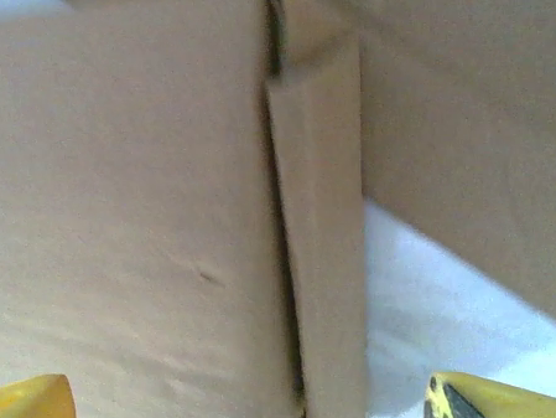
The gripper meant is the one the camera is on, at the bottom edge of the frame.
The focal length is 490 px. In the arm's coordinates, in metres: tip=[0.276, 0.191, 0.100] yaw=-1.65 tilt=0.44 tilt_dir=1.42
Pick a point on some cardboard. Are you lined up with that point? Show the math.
Cardboard: at (502, 70)
Spot straight below the gripper: (306, 301)
Offset right in the image ≈ 0.035 m
Offset up in the image ≈ 0.051 m
Image right, in the arm's axes = (cos(yaw), sin(yaw)) = (cos(-1.65), sin(-1.65)) = (-0.079, -0.997)
Image up, in the arm's axes = (-sin(yaw), cos(yaw)) = (0.997, -0.079)
Move = offset right * image right + offset up * image up = 0.035 * (-0.079, -0.997) + 0.051 * (0.997, -0.079) = (0.048, -0.039) m
New position = tip + move = (0.276, 0.191) + (0.048, -0.039) = (0.324, 0.152) m
Distance to move = sqrt(0.048^2 + (-0.039)^2) = 0.062 m
Lined up (within 0.02 m)? 0.062 >= 0.02, so no
